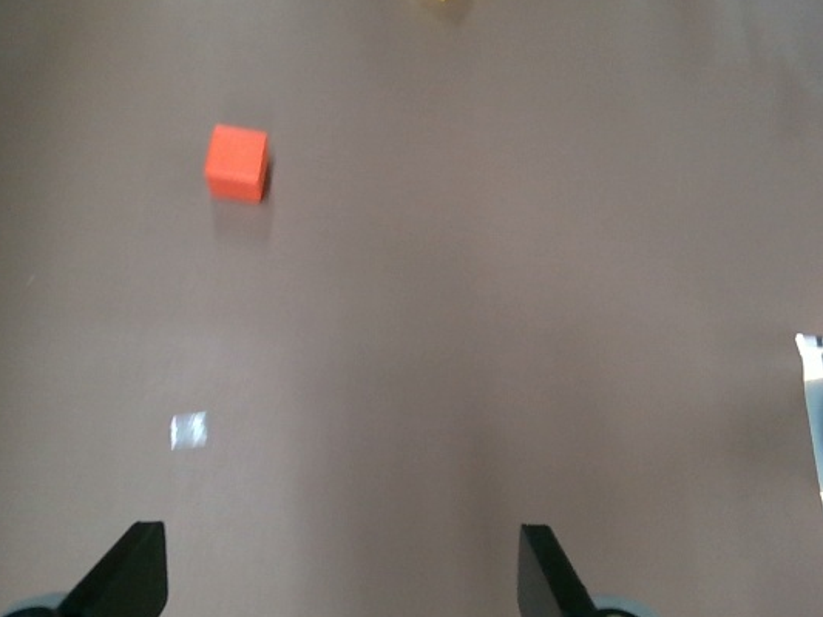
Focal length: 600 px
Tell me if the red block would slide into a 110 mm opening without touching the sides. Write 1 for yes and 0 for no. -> 1
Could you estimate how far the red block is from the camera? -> approximately 556 mm
